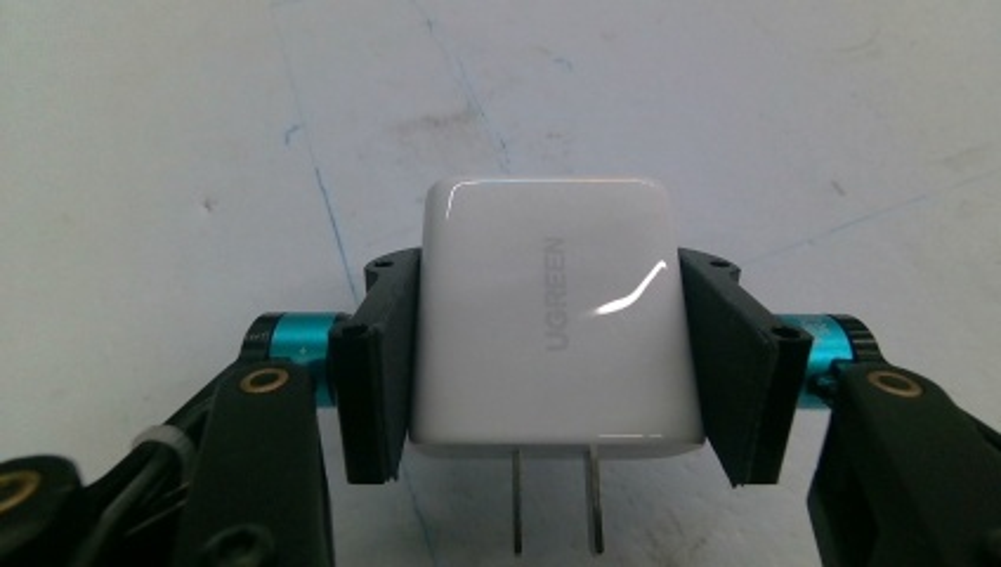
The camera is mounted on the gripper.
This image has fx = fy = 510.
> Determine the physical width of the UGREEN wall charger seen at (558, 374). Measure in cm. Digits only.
4.8
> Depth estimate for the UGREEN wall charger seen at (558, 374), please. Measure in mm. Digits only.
87
